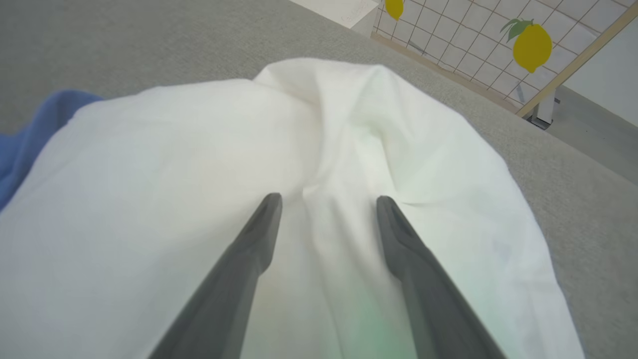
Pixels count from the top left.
Question: Tell me the distance between point (x=207, y=162) and point (x=45, y=250). Give it in centimetres. A rough figure will do.
Answer: The 3D distance between point (x=207, y=162) and point (x=45, y=250) comes to 7cm.

Question: What's the additional depth of point (x=132, y=89) compared with point (x=189, y=265) in centimetres? A rough figure will do.
Answer: Point (x=132, y=89) is farther from the camera than point (x=189, y=265) by 6cm.

Question: Depth reading at point (x=45, y=250) in centimetres? A rough figure will do.
Answer: Point (x=45, y=250) is at a depth of 10cm.

